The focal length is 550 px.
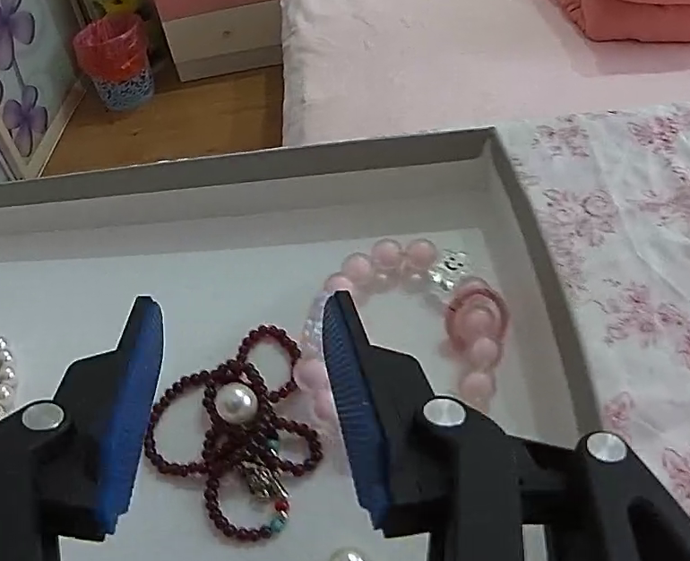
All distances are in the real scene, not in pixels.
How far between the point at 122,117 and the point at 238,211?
1.73m

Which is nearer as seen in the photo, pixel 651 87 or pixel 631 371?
pixel 631 371

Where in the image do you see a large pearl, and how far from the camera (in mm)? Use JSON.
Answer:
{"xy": [241, 402], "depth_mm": 175}

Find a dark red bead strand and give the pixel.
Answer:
[237,450]

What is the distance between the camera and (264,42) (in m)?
1.73

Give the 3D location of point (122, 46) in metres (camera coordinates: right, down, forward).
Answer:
(-0.725, -0.763, 1.596)

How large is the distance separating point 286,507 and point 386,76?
85.6 cm

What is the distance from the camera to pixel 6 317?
0.23 metres

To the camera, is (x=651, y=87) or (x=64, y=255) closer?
(x=64, y=255)

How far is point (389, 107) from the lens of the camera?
2.776 ft

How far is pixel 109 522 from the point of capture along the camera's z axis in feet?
0.22

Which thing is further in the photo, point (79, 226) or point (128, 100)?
point (128, 100)

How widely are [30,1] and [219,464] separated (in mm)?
1946

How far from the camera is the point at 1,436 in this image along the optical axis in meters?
0.07

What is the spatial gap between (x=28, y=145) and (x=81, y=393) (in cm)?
177.8

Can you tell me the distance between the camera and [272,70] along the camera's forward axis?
1796mm

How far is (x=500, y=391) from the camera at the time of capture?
18.4cm

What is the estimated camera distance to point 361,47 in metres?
0.98

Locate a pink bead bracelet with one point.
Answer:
(434, 297)

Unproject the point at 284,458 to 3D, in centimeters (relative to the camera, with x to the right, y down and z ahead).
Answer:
(-1.8, 5.9, 17.6)
